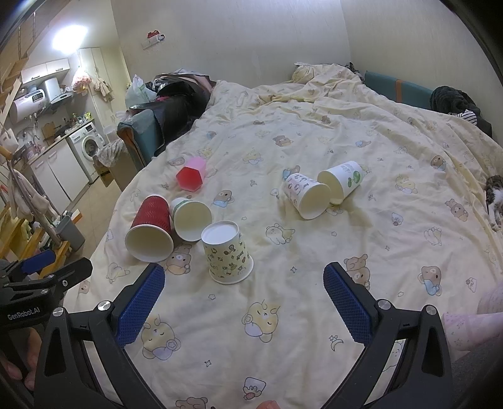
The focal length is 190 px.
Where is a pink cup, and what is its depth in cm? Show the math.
Position in the image: (191, 175)
Edge pixels: (180, 170), (204, 177)
Apparent span = √((204 − 180)² + (177 − 170)²) = 25 px
Real span ≈ 6.0 cm
Distance from the camera = focal length × real span / apparent span = 190 × 6.0 / 25 = 45.6 cm
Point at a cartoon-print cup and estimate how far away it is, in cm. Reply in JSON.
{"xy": [229, 259], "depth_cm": 24.7}
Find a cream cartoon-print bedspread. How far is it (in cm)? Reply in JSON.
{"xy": [301, 358], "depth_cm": 16.1}
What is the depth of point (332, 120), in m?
0.629
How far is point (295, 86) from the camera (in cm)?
107.7
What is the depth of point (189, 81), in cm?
105.6
